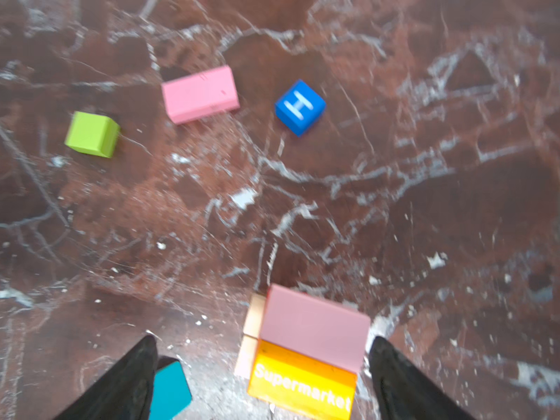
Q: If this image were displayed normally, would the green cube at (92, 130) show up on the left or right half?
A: left
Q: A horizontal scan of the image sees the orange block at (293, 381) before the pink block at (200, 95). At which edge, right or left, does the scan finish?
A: left
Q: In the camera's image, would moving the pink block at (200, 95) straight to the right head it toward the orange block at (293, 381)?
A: yes
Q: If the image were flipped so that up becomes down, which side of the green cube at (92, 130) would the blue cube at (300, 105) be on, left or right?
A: right
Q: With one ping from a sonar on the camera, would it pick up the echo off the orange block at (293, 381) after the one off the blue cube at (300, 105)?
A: no
